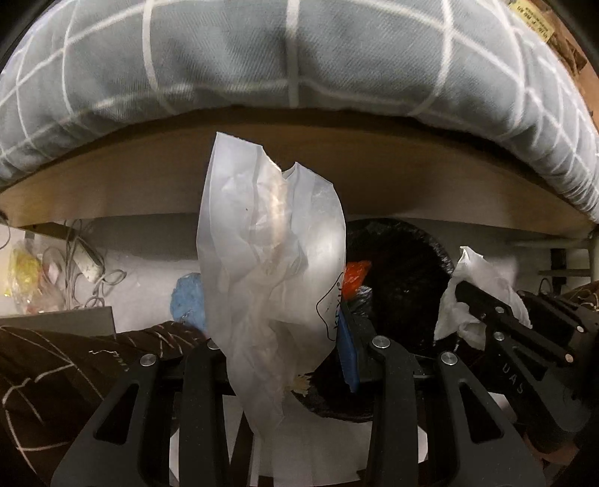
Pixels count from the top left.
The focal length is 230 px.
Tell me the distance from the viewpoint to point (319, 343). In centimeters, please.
about 8.9 centimeters

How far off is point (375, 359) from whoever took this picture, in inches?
about 2.8 inches

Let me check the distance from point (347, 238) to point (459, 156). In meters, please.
about 0.171 meters

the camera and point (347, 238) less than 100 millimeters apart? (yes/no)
no

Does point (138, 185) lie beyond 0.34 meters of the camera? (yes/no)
no

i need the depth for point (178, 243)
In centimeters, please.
about 49.5 centimeters

